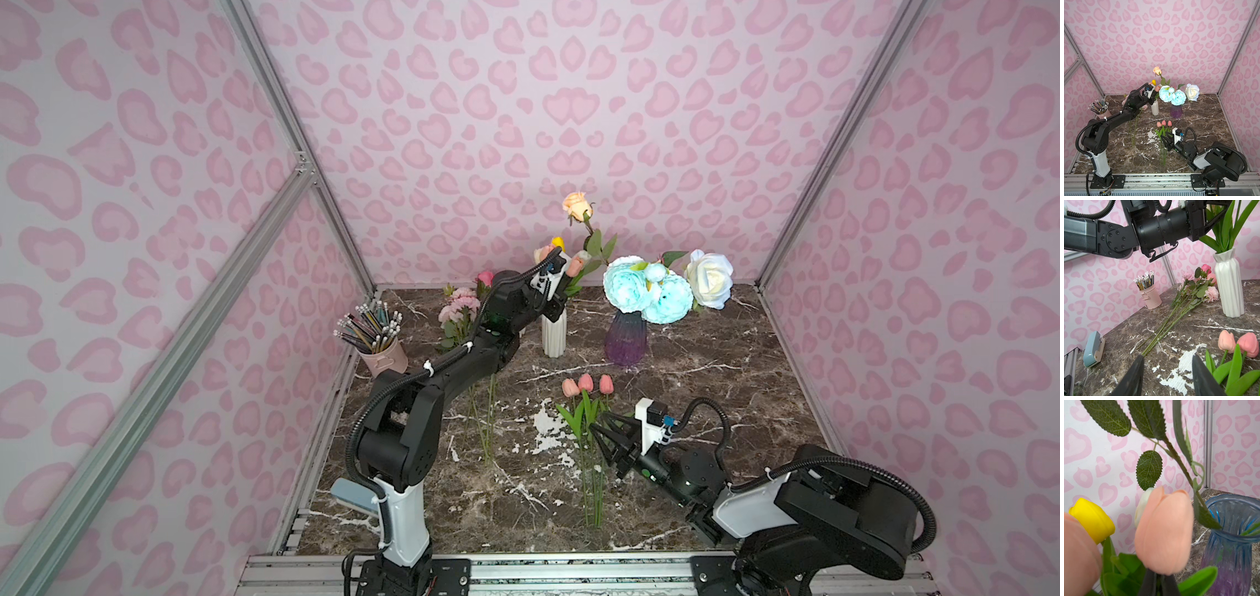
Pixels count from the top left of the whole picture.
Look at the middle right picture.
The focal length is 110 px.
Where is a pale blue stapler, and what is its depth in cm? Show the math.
Position in the image: (1093, 348)
Endpoints: (1089, 367), (1098, 332)
Apparent span = sqrt((1098 - 1089)**2 + (367 - 332)**2) = 36 px
Physical span ~ 13.7 cm
Depth = focal length * physical span / apparent span = 110 * 13.7 / 36 = 41.9 cm
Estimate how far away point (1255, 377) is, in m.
0.188
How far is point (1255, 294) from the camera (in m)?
0.380
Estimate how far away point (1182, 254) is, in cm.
73.3
